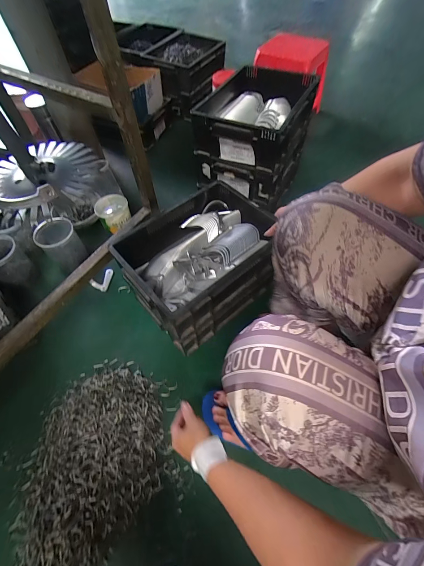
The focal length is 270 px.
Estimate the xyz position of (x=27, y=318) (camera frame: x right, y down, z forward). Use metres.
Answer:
(-0.380, 0.073, 0.564)

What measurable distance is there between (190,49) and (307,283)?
133.7cm

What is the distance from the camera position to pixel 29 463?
0.569m

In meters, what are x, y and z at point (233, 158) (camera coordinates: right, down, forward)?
(0.059, -0.335, 0.739)

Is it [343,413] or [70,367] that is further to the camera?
[70,367]

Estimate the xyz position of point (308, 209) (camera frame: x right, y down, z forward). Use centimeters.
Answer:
(10.7, -8.2, 30.4)

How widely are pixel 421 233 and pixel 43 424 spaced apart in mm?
773

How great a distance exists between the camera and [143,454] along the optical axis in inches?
21.32

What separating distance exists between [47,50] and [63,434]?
93.9cm

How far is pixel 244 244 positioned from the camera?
0.640 meters

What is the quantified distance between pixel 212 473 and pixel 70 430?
32.7cm

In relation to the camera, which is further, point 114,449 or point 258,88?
point 258,88

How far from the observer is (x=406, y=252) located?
0.993 ft

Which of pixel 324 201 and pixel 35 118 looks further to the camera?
pixel 35 118

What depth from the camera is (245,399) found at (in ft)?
0.863

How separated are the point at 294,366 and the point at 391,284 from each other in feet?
0.555

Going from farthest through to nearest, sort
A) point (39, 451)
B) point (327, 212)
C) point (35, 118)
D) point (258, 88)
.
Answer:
point (35, 118), point (258, 88), point (39, 451), point (327, 212)

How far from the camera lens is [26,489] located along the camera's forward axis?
539mm

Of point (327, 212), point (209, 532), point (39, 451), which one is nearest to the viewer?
point (327, 212)

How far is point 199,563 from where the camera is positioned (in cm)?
48.5

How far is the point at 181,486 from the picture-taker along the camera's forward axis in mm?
541

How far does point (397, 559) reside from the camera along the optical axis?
0.552 feet

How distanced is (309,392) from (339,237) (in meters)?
0.164
